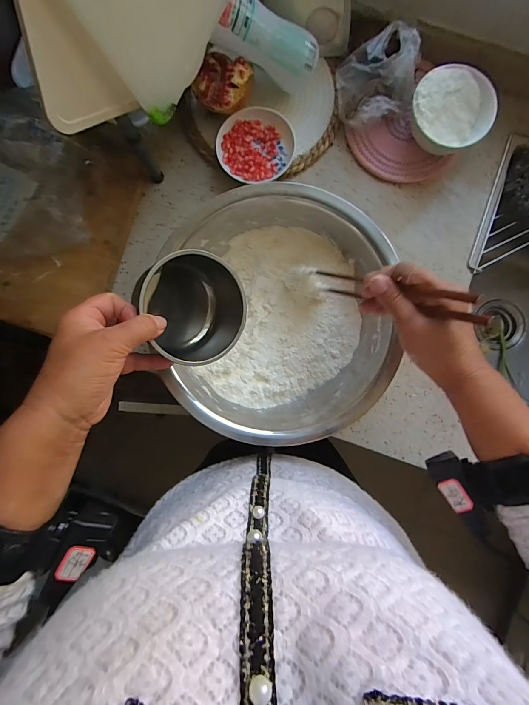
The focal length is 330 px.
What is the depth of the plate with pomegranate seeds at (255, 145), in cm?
49.9
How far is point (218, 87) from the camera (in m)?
0.450
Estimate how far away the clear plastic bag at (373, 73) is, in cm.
47.0
